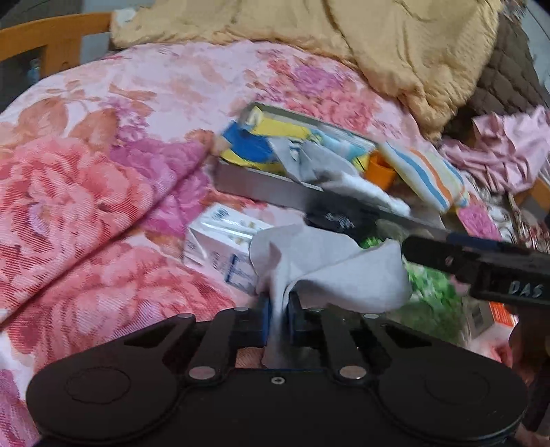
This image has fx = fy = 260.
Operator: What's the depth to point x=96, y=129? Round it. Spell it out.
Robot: Seventeen centimetres
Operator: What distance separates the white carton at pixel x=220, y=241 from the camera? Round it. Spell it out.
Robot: Seventeen centimetres
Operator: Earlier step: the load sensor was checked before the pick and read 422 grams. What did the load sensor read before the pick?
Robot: 422 grams
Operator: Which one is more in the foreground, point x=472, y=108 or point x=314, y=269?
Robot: Point x=314, y=269
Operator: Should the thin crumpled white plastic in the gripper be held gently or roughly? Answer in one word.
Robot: Gently
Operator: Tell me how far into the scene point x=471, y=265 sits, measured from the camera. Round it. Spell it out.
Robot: Ten centimetres
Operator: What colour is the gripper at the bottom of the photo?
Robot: Black
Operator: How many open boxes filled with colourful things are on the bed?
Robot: One
